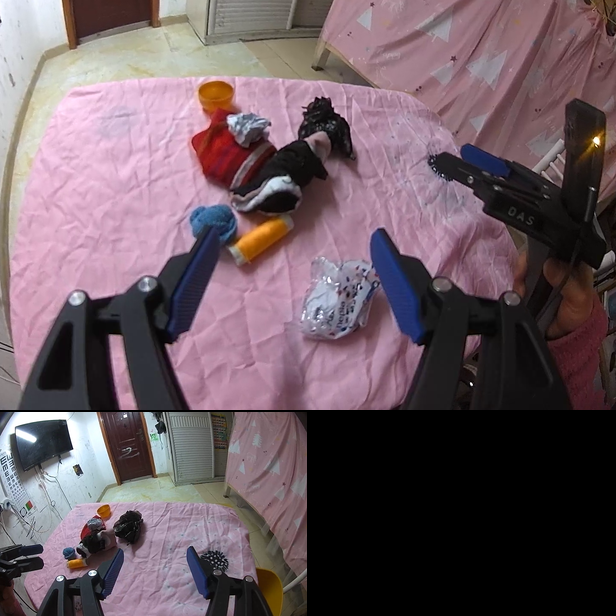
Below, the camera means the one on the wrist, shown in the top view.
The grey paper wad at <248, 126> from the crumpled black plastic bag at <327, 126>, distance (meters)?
Approximately 0.083 m
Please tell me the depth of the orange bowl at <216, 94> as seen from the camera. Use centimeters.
Approximately 28.8 cm
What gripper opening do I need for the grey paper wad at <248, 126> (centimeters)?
Approximately 3.4 cm
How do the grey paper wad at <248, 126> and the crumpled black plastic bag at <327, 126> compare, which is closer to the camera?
The grey paper wad
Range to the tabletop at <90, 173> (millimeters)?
Approximately 197 mm
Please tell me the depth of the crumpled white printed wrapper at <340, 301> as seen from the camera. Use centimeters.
Approximately 16.1 cm
